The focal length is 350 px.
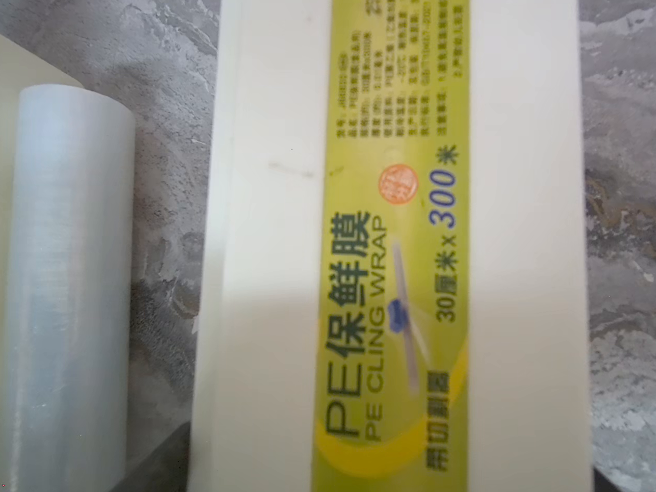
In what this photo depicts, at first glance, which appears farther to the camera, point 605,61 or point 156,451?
point 605,61

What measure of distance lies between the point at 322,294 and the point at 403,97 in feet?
0.134

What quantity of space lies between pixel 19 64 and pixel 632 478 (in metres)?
0.337

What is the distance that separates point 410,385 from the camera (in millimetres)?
64

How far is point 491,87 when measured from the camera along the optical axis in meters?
0.067

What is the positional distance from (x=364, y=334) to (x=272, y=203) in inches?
1.23

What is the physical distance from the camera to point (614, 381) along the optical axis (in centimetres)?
13.0

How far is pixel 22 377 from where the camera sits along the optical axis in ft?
0.550

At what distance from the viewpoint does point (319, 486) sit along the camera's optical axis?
0.217 feet

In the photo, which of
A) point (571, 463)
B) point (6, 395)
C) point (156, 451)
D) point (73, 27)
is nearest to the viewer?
point (571, 463)

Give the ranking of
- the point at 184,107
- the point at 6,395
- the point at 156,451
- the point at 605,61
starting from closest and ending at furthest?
the point at 156,451, the point at 605,61, the point at 6,395, the point at 184,107

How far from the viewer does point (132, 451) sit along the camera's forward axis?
0.203m

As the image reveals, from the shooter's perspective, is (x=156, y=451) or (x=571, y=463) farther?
(x=156, y=451)

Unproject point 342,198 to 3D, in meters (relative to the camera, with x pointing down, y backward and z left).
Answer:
(-0.009, -0.071, -0.003)

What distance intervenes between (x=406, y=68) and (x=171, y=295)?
17.8 cm

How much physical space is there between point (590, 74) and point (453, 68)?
0.123 metres

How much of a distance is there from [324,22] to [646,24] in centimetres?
15.9

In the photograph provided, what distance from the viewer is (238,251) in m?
0.075

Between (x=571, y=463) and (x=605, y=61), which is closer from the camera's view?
(x=571, y=463)

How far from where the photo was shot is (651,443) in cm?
12.4

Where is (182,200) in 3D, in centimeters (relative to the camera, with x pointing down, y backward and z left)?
(-2.4, -20.9, 8.1)

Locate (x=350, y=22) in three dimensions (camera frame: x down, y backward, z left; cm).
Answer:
(-4.5, -7.5, -0.5)

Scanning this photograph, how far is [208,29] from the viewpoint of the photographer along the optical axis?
0.706 ft
